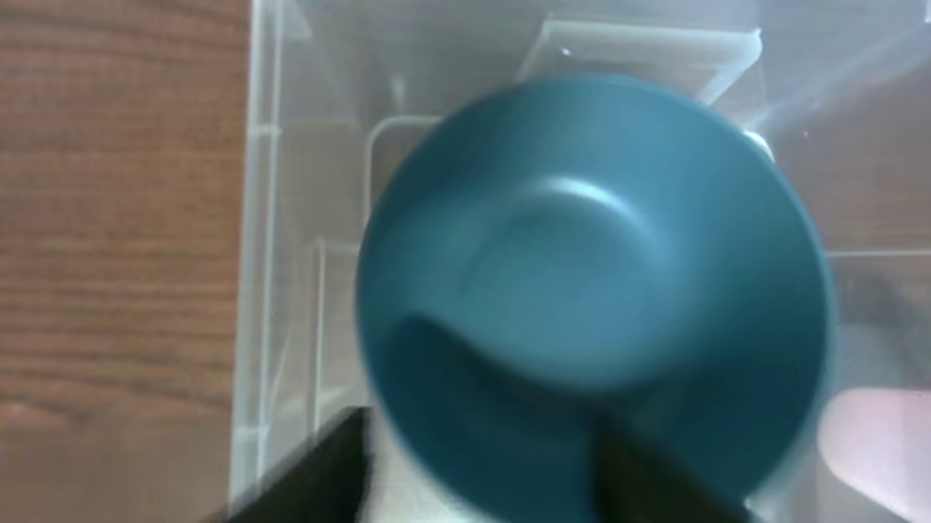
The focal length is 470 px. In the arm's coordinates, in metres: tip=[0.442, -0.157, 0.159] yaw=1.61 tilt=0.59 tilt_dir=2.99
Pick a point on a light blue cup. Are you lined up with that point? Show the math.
Light blue cup: at (597, 281)
Spot straight below the gripper: (433, 373)
Gap right in the image ≈ 0.078 m
Gap up in the image ≈ 0.040 m
Image right, in the arm's axes = (cos(yaw), sin(yaw)) = (cos(1.61), sin(1.61)) = (-0.039, 0.999)
Image up, in the arm's axes = (-sin(yaw), cos(yaw)) = (-0.999, -0.039)
Move = gap right × image right + gap up × image up = 0.078 × (-0.039, 0.999) + 0.040 × (-0.999, -0.039) = (-0.043, 0.076) m
Goal = tip + move = (0.442, -0.157) + (-0.043, 0.076) = (0.399, -0.081) m
Distance to move = √((-0.043)² + 0.076²) = 0.087 m
Lined up (within 0.02 m)? 0.087 ≥ 0.02, so no
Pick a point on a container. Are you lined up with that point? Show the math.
Container: at (809, 67)
Spot straight below the gripper: (433, 373)
Gap right in the image ≈ 0.237 m
Gap up in the image ≈ 0.182 m
Image right, in the arm's axes = (cos(yaw), sin(yaw)) = (cos(1.61), sin(1.61)) = (-0.039, 0.999)
Image up, in the arm's axes = (-sin(yaw), cos(yaw)) = (-0.999, -0.039)
Move = gap right × image right + gap up × image up = 0.237 × (-0.039, 0.999) + 0.182 × (-0.999, -0.039) = (-0.191, 0.230) m
Goal = tip + move = (0.442, -0.157) + (-0.191, 0.230) = (0.251, 0.073) m
Distance to move = √((-0.191)² + 0.230²) = 0.299 m
Lined up (within 0.02 m)? 0.299 ≥ 0.02, so no
